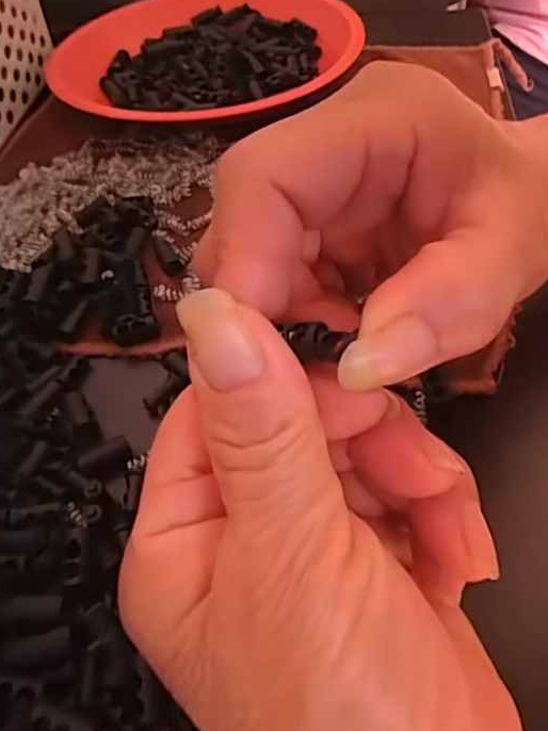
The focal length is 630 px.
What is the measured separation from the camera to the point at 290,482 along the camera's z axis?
0.124m

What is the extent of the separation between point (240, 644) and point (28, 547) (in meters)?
0.123

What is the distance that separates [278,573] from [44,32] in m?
0.433

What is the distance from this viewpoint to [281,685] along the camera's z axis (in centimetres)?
11.6

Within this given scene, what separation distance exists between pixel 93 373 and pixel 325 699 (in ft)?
0.654

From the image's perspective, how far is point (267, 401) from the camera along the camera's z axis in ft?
0.417

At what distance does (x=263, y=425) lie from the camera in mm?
126

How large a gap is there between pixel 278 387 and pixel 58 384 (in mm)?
165

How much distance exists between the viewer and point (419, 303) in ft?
0.409

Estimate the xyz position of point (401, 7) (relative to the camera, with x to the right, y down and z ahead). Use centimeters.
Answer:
(13.5, -37.9, 61.5)

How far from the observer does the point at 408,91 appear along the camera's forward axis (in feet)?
0.447

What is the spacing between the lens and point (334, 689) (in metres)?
0.113

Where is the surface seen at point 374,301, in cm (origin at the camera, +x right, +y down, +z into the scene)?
(2.1, -1.4, 12.6)

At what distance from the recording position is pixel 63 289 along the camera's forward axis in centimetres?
28.5

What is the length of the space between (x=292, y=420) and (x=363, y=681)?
1.86 inches

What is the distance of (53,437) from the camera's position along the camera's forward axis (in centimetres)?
25.5

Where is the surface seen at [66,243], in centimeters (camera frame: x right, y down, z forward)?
(-9.6, -6.0, 30.7)
